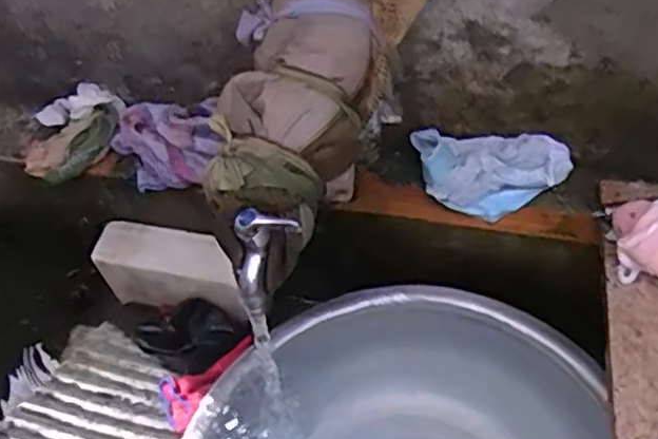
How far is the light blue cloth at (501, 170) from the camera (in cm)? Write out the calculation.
Edge pixels: (420, 163), (573, 169)
Physical span ≈ 15.8 cm
Span in the image = √((573 - 420)² + (169 - 163)²) = 153 px
Focal length ≈ 720 px
Depth = focal length × physical span / span in the image = 720 × 15.8 / 153 = 74.4 cm
